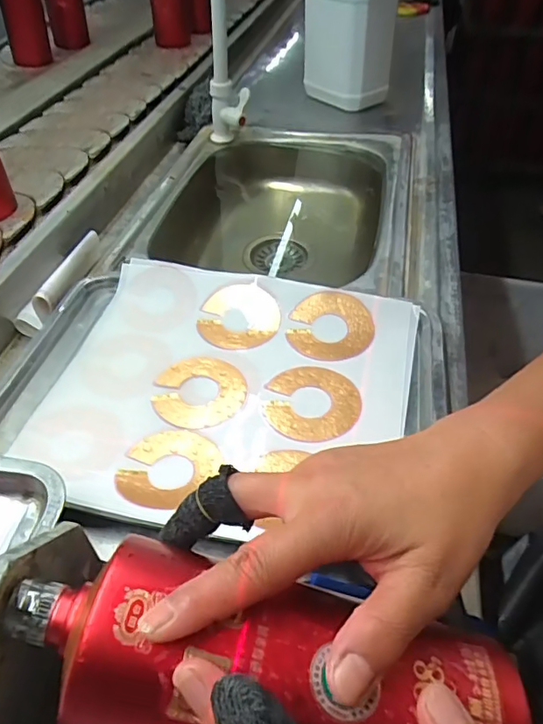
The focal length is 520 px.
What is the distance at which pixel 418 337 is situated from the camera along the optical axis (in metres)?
0.51

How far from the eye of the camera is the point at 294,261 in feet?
2.35

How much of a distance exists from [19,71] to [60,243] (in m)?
0.81

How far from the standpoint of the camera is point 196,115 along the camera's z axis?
958 mm

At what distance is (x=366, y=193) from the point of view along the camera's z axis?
2.616ft

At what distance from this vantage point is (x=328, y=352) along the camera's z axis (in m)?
0.50

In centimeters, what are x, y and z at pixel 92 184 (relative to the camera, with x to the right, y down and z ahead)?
(-24.4, -24.2, 69.6)

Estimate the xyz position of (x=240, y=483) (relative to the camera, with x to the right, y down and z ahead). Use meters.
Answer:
(-0.015, 0.058, 0.249)

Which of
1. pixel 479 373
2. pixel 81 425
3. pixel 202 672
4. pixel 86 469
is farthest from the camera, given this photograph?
pixel 479 373

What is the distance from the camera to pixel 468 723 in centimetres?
18.6

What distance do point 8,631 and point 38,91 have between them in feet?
3.94

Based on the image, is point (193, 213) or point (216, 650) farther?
point (193, 213)

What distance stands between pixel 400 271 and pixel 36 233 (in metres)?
0.43

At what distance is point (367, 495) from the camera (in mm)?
224

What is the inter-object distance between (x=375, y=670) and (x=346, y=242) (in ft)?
2.00

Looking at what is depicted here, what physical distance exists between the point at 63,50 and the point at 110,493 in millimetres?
1276

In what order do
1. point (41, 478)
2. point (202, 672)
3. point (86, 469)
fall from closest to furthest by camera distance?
point (202, 672) → point (41, 478) → point (86, 469)

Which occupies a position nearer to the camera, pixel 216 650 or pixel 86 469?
pixel 216 650

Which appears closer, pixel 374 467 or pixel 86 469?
pixel 374 467

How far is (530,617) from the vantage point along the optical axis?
1.208ft

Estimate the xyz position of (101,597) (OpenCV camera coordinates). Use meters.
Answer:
(-0.067, 0.092, 0.199)

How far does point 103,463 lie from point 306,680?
25.9 cm

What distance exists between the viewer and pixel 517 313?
53.37 inches
